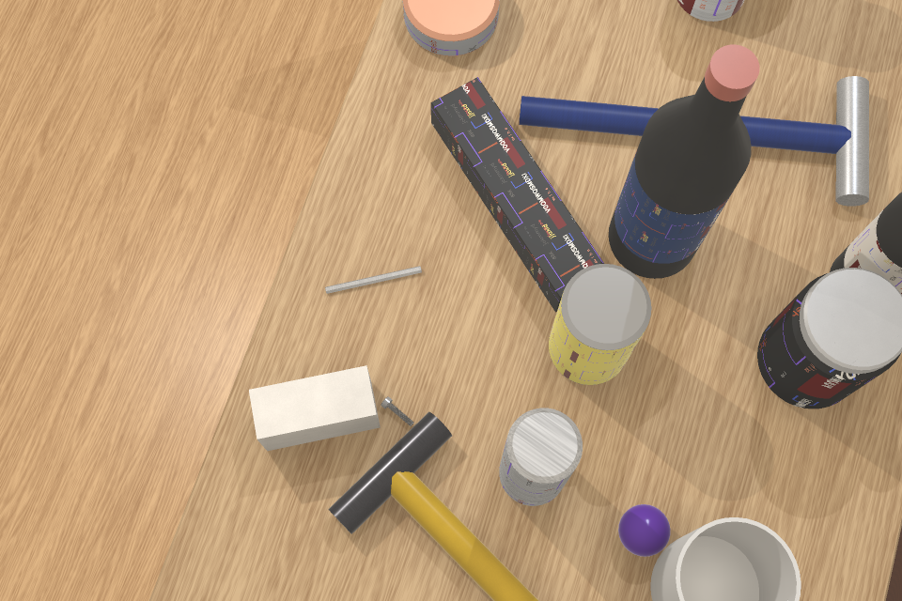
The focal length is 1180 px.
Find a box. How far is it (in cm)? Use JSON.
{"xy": [513, 188], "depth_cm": 97.5}
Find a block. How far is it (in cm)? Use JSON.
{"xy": [314, 408], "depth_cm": 90.9}
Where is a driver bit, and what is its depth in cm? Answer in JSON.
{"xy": [373, 280], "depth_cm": 98.9}
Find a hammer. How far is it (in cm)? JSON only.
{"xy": [761, 130], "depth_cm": 100.8}
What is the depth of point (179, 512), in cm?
170.2
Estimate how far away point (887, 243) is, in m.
0.87
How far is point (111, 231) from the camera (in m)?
1.83
